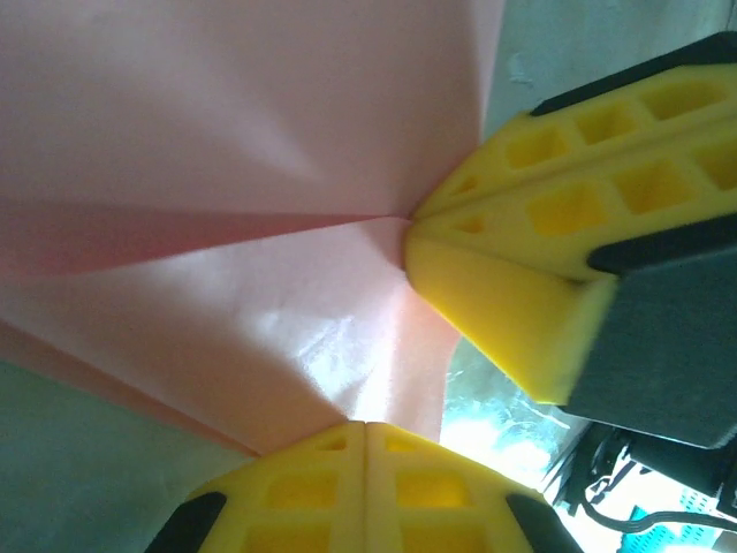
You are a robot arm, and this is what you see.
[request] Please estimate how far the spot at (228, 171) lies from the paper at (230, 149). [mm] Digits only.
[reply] 3
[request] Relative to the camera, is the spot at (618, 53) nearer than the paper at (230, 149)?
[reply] No
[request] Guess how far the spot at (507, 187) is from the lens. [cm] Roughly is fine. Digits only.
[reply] 8
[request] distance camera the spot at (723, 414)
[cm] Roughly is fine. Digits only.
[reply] 8
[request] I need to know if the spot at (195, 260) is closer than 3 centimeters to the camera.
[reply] No
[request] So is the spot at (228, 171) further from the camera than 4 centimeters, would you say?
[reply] Yes
